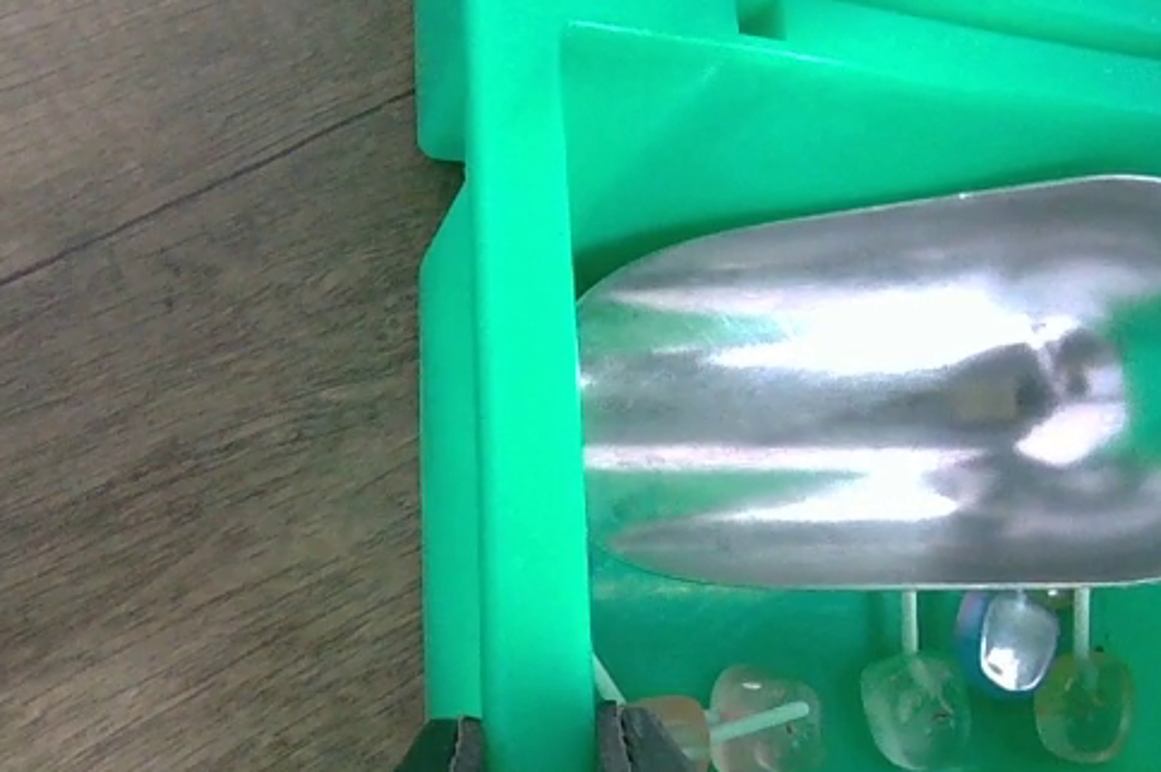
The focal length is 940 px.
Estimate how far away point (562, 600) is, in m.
0.088
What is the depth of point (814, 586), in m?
0.147
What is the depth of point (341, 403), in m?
0.166
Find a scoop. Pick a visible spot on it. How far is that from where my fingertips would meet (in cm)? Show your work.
Where the fingertips would meet: pixel (543, 769), depth: about 9.5 cm
Scoop: pixel (1011, 384), depth: about 14.3 cm
Ahead = object depth - fingertip depth = 14.3 - 9.5 = 4.8 cm
Right of the fingertips: about 7.2 cm
Down from the fingertips: about -4.1 cm
Total distance = sqrt(ahead^2 + right^2 + down^2) = sqrt(4.8^2 + 7.2^2 + (-4.1)^2) = 9.6 cm
